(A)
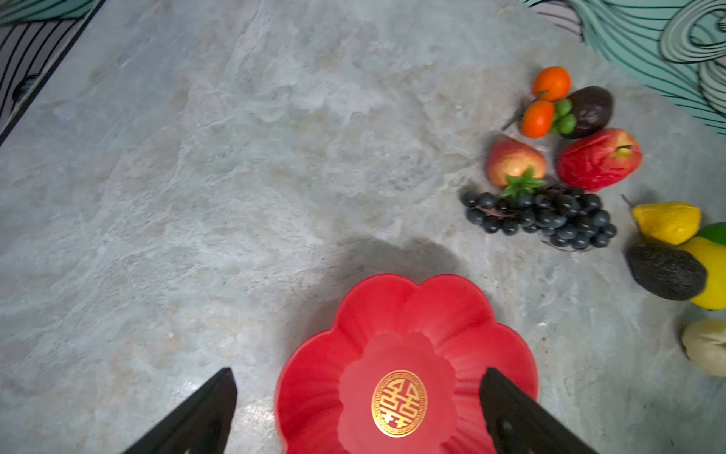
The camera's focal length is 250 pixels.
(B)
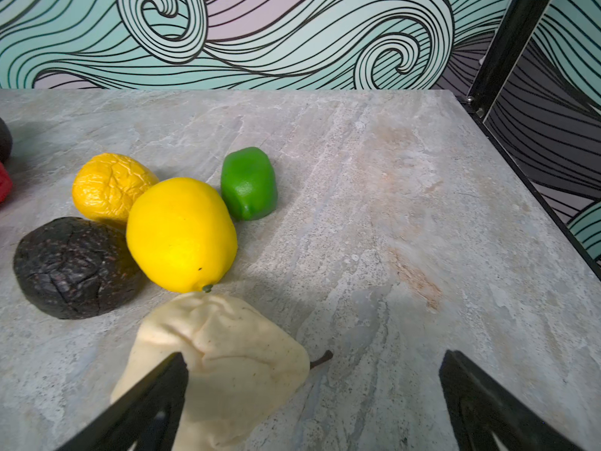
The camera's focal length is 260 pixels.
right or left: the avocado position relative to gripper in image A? right
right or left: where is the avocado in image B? left
